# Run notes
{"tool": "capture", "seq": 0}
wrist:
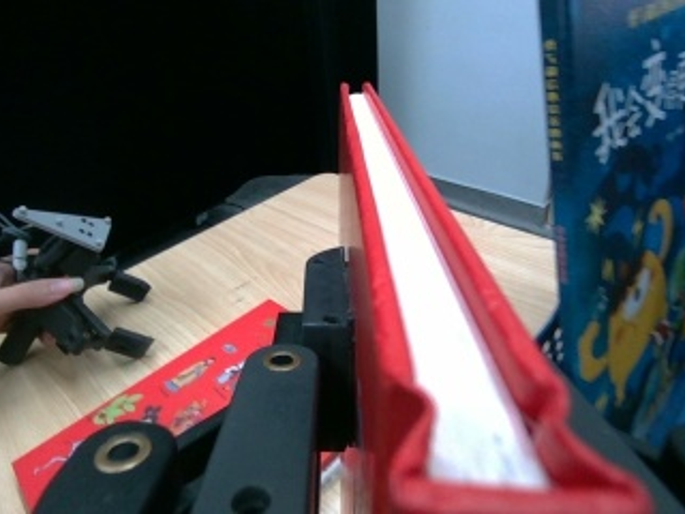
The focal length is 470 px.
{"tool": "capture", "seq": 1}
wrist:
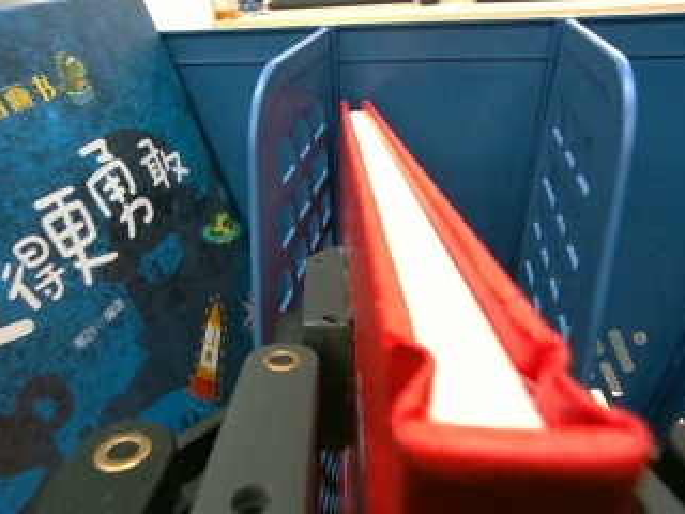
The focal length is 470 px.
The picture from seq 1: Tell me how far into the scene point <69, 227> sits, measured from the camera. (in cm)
13.9
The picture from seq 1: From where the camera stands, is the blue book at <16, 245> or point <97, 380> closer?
blue book at <16, 245>
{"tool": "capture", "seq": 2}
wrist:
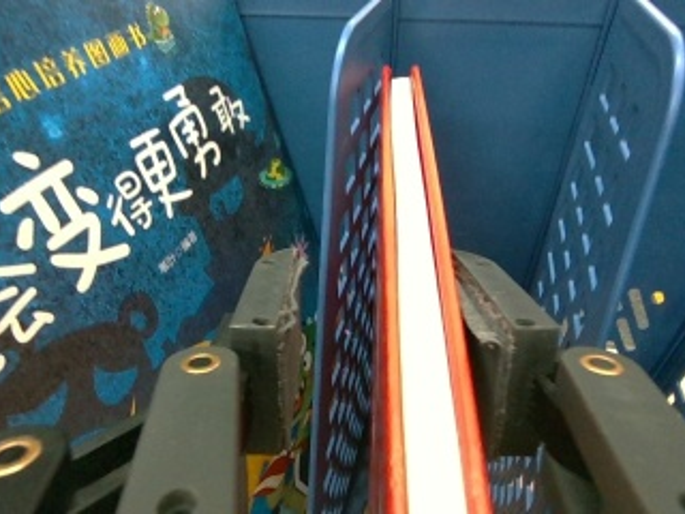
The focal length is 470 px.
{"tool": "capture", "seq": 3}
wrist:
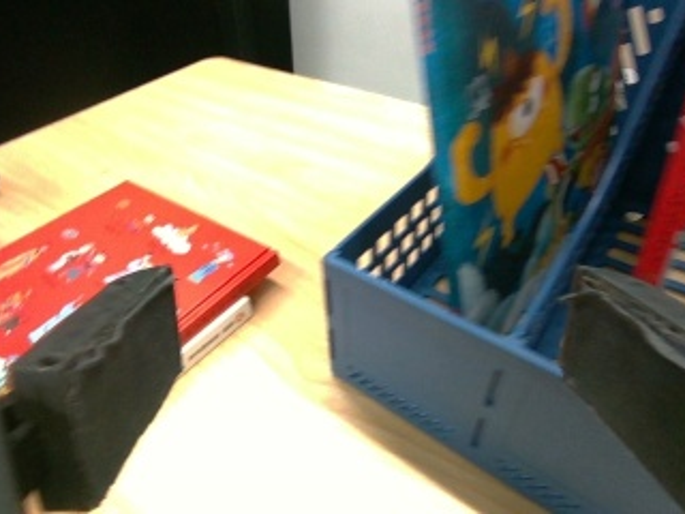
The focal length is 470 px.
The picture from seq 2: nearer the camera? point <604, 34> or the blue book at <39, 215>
blue book at <39, 215>
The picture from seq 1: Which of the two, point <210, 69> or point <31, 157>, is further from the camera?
point <210, 69>
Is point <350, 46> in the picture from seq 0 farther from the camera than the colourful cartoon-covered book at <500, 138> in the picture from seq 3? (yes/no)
yes
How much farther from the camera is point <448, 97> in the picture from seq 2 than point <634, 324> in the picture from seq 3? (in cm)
12.8
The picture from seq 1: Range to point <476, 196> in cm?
19.8
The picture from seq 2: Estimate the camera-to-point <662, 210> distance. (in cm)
21.0
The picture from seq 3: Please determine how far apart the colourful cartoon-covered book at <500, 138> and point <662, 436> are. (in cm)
15.7
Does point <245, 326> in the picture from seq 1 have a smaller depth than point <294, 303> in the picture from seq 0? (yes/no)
yes
